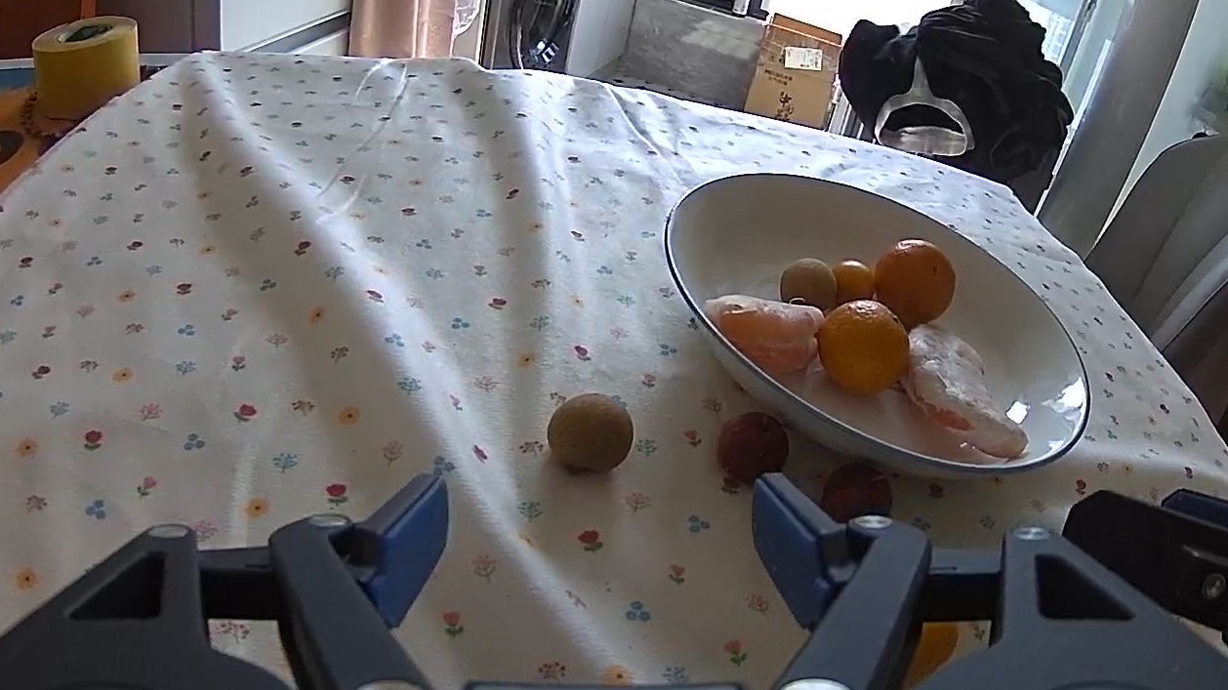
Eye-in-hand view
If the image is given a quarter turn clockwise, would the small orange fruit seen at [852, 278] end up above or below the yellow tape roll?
Below.

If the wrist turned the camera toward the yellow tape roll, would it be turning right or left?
Left.

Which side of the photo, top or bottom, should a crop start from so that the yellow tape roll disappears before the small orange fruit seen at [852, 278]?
Top.

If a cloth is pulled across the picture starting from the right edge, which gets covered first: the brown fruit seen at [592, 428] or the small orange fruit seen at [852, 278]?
The small orange fruit.

